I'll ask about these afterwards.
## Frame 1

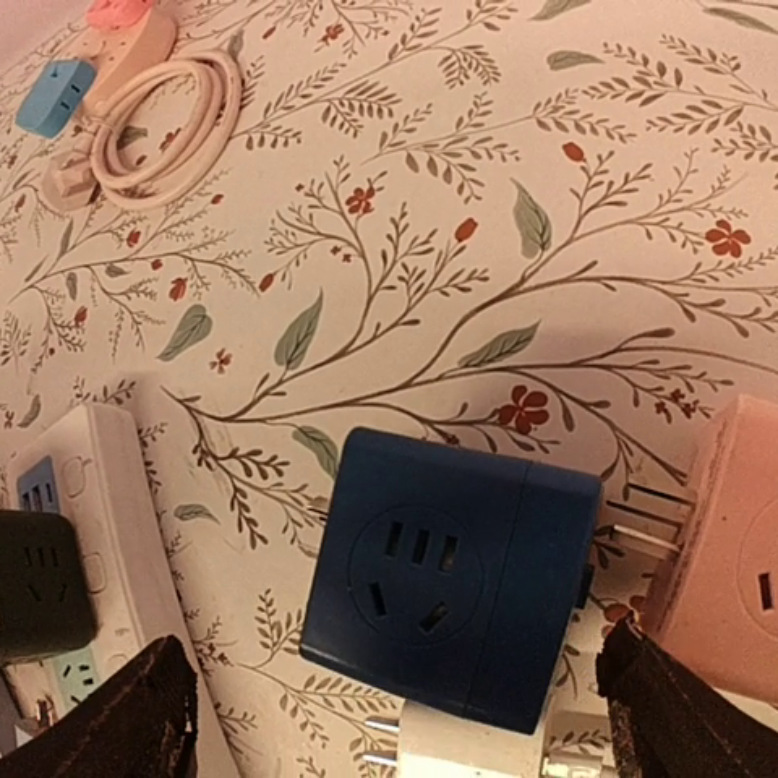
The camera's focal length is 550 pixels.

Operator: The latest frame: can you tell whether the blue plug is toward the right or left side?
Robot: Left.
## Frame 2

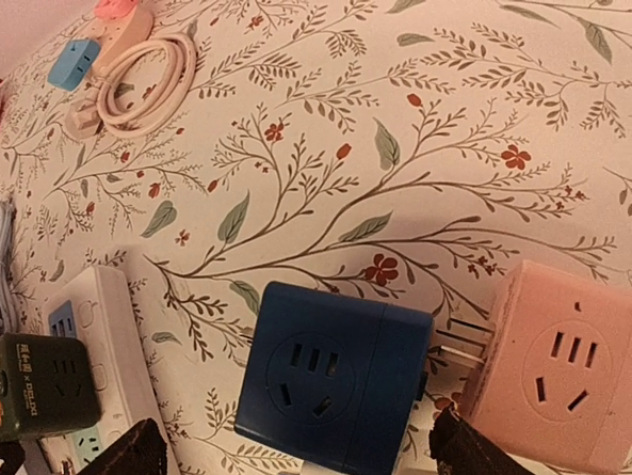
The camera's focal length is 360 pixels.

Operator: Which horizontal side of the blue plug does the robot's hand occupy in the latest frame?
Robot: Right.
